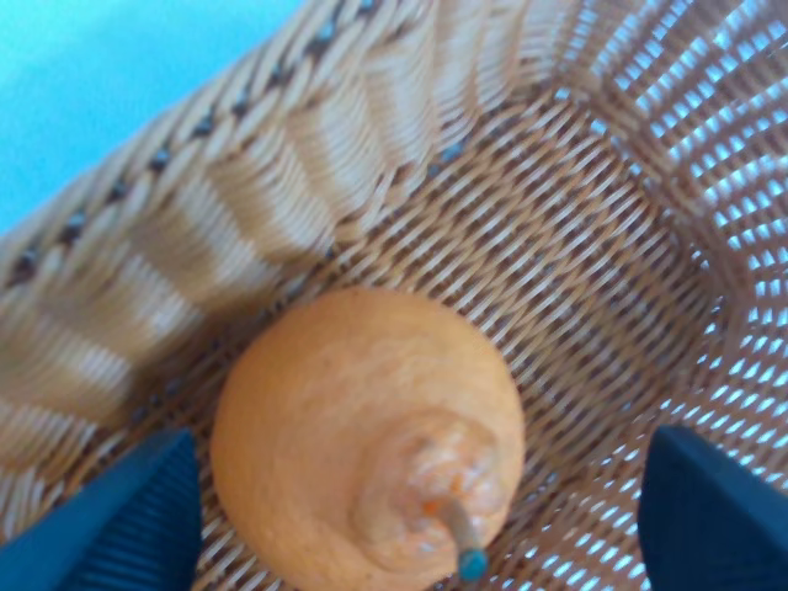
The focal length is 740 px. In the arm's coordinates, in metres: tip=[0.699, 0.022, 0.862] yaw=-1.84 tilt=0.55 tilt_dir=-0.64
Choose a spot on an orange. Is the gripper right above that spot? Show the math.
Orange: at (367, 434)
Going straight down, the gripper lands at: (383, 461)
Gap right in the image ≈ -0.001 m
Gap up in the image ≈ 0.005 m
Image right, in the arm's axes = (cos(yaw), sin(yaw)) = (cos(-1.84), sin(-1.84)) = (-0.266, -0.964)
Image up, in the arm's axes = (-sin(yaw), cos(yaw)) = (0.964, -0.266)
Move = gap right × image right + gap up × image up = -0.001 × (-0.266, -0.964) + 0.005 × (0.964, -0.266) = (0.005, 0.000) m
Goal = tip + move = (0.699, 0.022) + (0.005, 0.000) = (0.704, 0.022) m
Length of the move = √(0.005² + 0.000²) = 0.005 m
Lined up (within 0.02 m)? 0.005 < 0.02, so yes
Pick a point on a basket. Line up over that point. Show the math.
Basket: at (371, 137)
Going straight down, the gripper lands at: (383, 461)
Gap right in the image ≈ 0.004 m
Gap up in the image ≈ 0.079 m
Image right, in the arm's axes = (cos(yaw), sin(yaw)) = (cos(-1.84), sin(-1.84)) = (-0.266, -0.964)
Image up, in the arm's axes = (-sin(yaw), cos(yaw)) = (0.964, -0.266)
Move = gap right × image right + gap up × image up = 0.004 × (-0.266, -0.964) + 0.079 × (0.964, -0.266) = (0.075, -0.025) m
Goal = tip + move = (0.699, 0.022) + (0.075, -0.025) = (0.774, -0.003) m
Length of the move = √(0.075² + (-0.025)²) = 0.079 m
Lined up before the move (within 0.02 m)? 0.079 ≥ 0.02, so no
